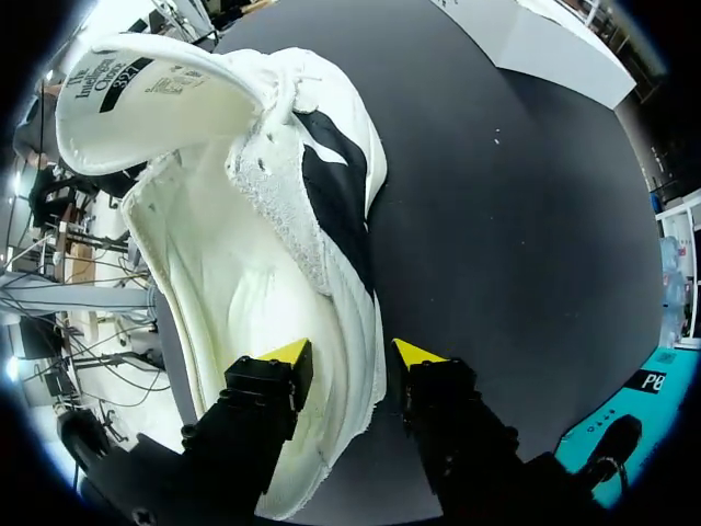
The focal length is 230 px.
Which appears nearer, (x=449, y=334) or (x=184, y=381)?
(x=449, y=334)

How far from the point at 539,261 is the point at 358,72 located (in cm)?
23.4

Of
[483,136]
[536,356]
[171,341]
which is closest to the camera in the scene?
[536,356]

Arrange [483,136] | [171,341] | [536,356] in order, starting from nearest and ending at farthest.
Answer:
[536,356] → [483,136] → [171,341]

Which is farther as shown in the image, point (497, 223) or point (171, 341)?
point (171, 341)

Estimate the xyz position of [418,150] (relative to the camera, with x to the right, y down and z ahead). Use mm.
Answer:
(51, -82, 157)

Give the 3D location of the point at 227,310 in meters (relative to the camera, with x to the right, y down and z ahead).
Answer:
(-0.089, 0.037, 0.146)

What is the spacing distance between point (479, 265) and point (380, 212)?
78 mm

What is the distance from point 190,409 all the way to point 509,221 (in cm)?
34.5

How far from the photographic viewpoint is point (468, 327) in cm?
13.8

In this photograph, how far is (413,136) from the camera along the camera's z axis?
15.9 centimetres

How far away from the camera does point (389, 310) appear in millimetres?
147

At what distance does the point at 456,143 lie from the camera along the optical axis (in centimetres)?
15.4

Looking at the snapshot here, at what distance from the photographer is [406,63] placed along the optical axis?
0.170 m

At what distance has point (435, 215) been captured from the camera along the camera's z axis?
0.493 ft

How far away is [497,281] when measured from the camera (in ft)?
0.454

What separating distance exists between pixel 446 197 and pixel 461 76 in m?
0.150

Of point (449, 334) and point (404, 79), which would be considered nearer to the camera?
point (449, 334)

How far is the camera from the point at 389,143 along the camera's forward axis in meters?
0.161

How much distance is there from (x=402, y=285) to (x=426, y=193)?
6.6 cm

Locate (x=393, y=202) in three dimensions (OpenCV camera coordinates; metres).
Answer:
(0.029, -0.039, 0.155)

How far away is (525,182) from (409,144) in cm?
10.2

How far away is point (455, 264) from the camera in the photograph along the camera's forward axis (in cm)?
14.5
